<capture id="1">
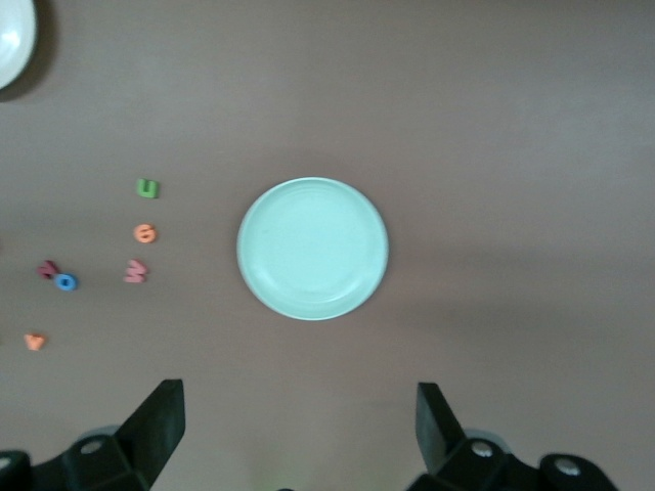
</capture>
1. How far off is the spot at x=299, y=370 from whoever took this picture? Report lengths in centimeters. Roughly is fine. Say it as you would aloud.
sixty centimetres
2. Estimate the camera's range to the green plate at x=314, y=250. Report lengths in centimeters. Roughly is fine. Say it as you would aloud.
fifty-five centimetres
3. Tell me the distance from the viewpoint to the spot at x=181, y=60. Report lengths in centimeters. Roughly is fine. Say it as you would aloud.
fifty-one centimetres
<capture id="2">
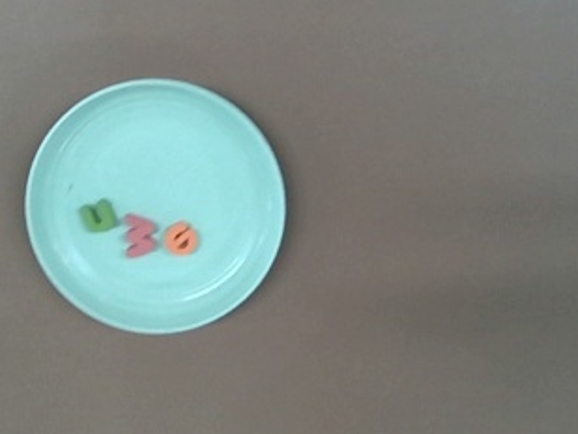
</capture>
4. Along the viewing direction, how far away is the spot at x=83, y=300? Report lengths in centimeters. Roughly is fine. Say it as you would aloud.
fifty-seven centimetres
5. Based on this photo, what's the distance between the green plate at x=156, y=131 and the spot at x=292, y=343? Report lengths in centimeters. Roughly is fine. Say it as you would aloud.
twenty-one centimetres
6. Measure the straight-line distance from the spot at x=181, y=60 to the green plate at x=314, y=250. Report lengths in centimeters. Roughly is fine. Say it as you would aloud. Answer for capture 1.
thirty centimetres
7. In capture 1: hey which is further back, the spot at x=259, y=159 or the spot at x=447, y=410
the spot at x=259, y=159
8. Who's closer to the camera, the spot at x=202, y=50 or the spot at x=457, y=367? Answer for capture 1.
the spot at x=202, y=50
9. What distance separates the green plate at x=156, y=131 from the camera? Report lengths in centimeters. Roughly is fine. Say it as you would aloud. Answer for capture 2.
fifty-five centimetres
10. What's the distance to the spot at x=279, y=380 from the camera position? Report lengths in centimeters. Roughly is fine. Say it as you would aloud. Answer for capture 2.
sixty-one centimetres
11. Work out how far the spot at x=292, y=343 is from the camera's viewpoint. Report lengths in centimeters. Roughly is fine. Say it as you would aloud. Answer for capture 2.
sixty centimetres
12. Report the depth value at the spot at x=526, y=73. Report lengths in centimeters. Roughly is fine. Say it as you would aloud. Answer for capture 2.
fifty-seven centimetres
